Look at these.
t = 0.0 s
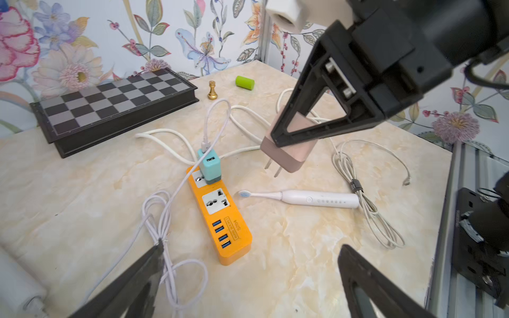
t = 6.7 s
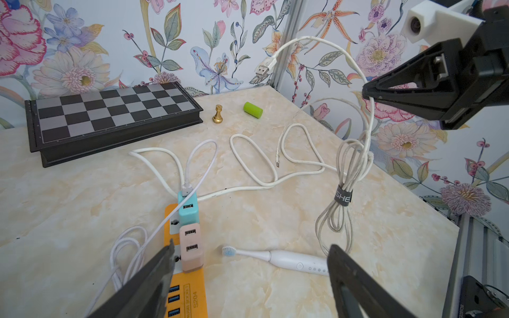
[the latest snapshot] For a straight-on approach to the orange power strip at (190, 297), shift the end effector three inches to the left and six inches down.
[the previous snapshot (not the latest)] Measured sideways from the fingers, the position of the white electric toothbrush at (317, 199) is four inches to the right.
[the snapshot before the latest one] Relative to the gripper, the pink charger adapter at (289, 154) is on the right.
